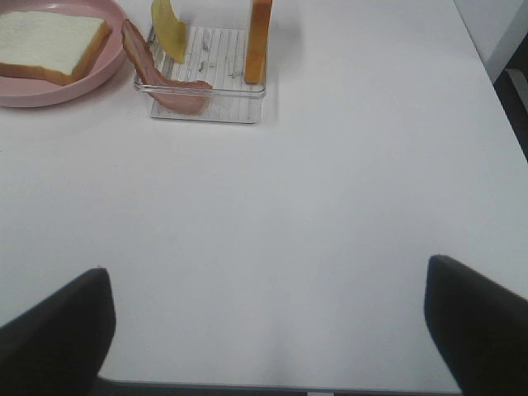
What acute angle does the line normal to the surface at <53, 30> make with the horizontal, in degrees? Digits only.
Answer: 89
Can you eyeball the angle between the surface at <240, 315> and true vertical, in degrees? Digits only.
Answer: 90
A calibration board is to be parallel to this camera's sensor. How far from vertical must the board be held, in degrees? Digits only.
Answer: 57
